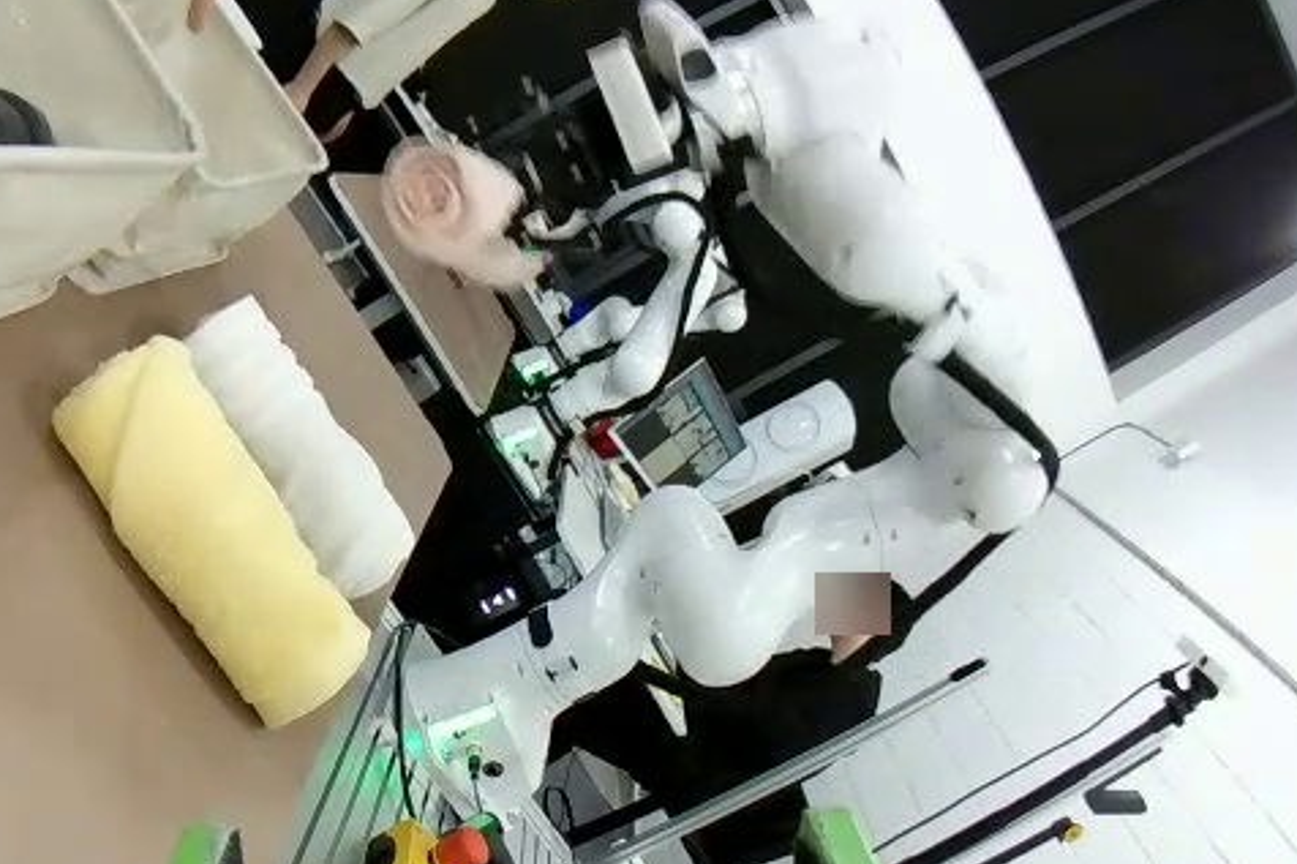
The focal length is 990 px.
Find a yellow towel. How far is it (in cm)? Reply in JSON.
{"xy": [192, 508], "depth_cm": 48.5}
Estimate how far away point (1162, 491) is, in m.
3.576
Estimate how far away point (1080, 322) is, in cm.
421.0
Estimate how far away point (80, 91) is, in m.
0.497
